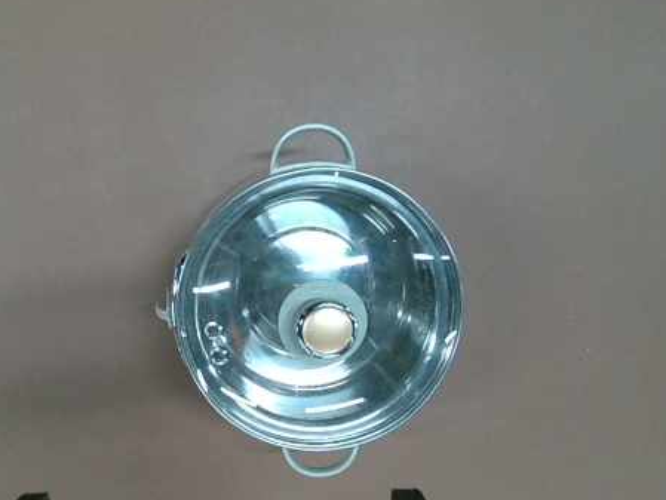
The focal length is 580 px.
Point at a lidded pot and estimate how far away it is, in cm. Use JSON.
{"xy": [319, 322], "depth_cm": 43.0}
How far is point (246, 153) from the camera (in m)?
0.583
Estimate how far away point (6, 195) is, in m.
0.586
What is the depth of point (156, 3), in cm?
55.7
